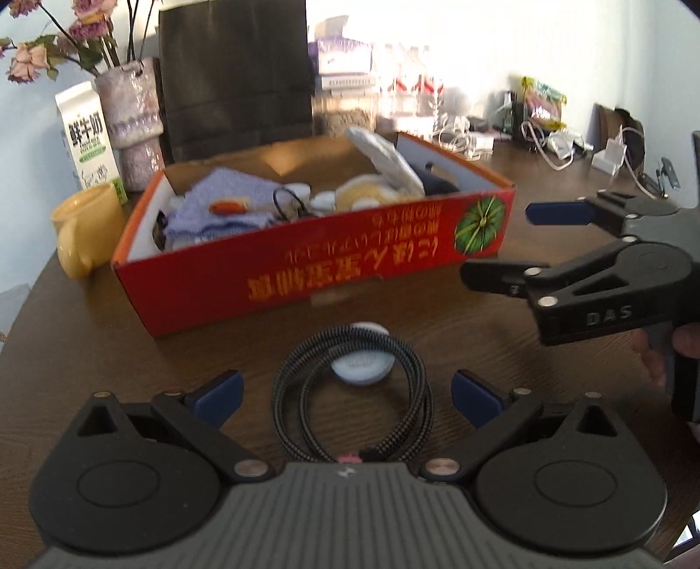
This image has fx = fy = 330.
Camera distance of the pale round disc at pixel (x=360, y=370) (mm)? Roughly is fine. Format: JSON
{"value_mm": 186}
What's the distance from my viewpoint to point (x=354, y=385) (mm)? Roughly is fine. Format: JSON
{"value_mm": 189}
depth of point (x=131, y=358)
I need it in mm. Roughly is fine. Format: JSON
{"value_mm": 205}
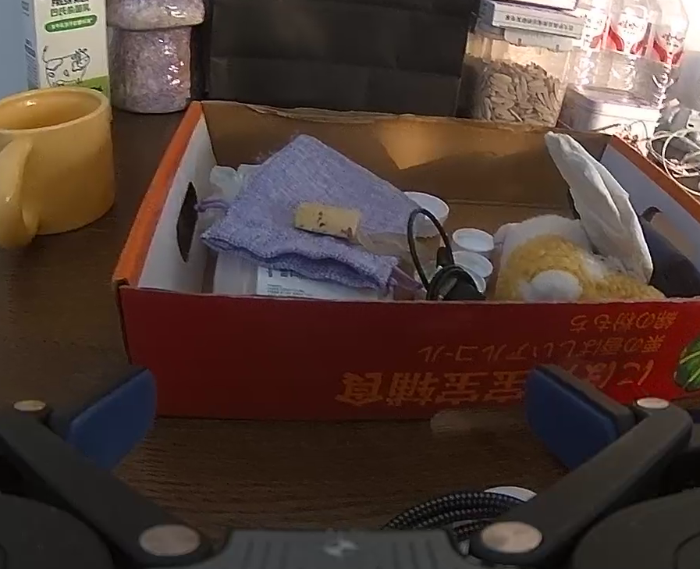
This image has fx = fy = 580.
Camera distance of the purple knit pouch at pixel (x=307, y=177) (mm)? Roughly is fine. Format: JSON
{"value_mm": 334}
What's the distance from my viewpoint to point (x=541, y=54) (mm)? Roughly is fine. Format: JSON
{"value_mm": 536}
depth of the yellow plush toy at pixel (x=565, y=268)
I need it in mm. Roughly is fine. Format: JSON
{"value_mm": 267}
